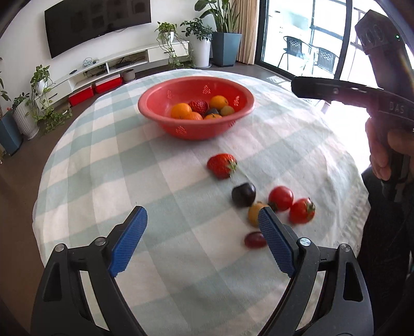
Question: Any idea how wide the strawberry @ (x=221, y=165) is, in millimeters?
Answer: 33 millimeters.

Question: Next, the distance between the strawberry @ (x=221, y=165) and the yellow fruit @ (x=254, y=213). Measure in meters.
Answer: 0.068 meters.

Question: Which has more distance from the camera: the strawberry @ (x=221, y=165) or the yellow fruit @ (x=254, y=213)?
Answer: The strawberry.

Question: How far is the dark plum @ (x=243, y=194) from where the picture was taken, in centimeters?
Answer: 16.8 centimeters.

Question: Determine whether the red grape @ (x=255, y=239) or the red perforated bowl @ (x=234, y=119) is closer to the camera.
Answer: The red grape.

